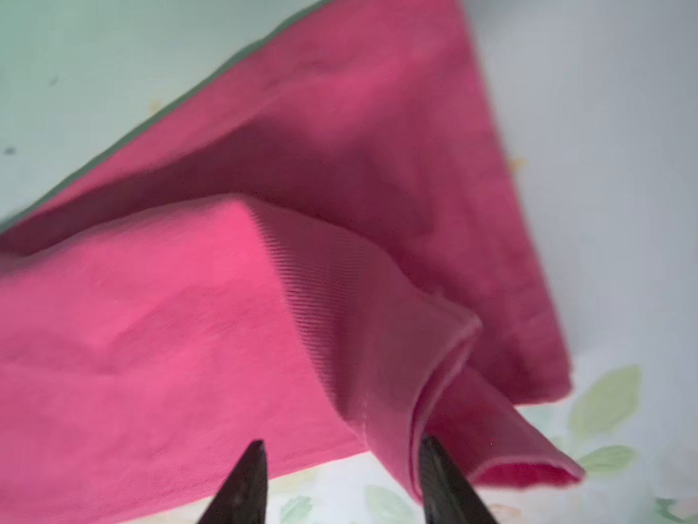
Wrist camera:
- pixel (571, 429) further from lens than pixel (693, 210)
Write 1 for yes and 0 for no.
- 1
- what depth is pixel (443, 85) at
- 0.141 m
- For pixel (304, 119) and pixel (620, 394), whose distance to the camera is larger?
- pixel (620, 394)
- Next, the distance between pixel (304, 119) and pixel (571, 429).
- 0.227 m
